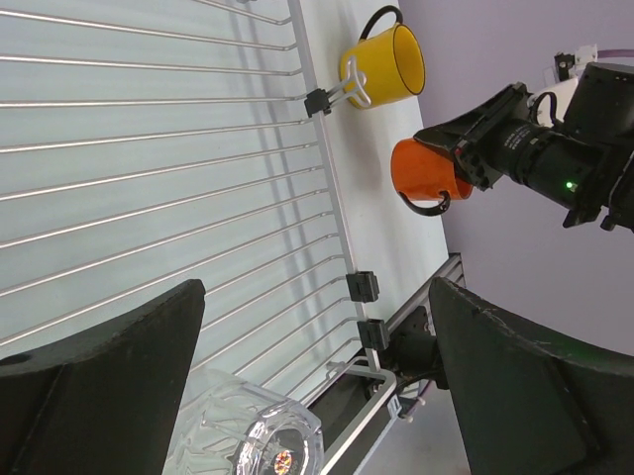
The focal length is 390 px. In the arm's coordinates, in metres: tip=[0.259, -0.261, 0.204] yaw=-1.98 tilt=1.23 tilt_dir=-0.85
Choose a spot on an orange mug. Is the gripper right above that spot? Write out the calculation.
Orange mug: pixel (423, 175)
Going straight down, the gripper lands at: (105, 290)
Error right in the picture ≈ 0.314 m
Error up in the picture ≈ 0.138 m
Picture right, in the arm's axes = (cos(yaw), sin(yaw)) = (cos(-1.98), sin(-1.98)) = (-0.398, -0.917)
Picture up, in the arm's axes = (-sin(yaw), cos(yaw)) = (0.917, -0.398)
Move = error right × picture right + error up × picture up = 0.314 × (-0.398, -0.917) + 0.138 × (0.917, -0.398) = (0.002, -0.343) m
Goal = tip + move = (0.259, -0.261) + (0.002, -0.343) = (0.261, -0.604) m
Distance to move = √(0.002² + (-0.343)²) = 0.343 m
Lined up (within 0.02 m)? 0.343 ≥ 0.02, so no
